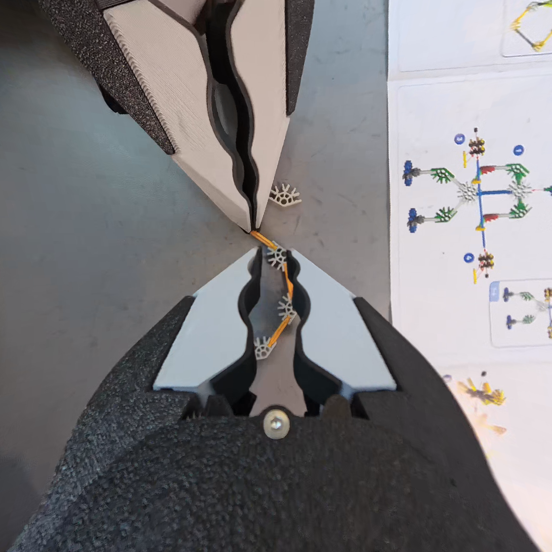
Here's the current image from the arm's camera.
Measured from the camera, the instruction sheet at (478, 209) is 15.3 cm away.
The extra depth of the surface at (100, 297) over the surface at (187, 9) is 7.4 cm.
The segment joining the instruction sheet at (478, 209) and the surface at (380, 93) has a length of 9.9 cm.
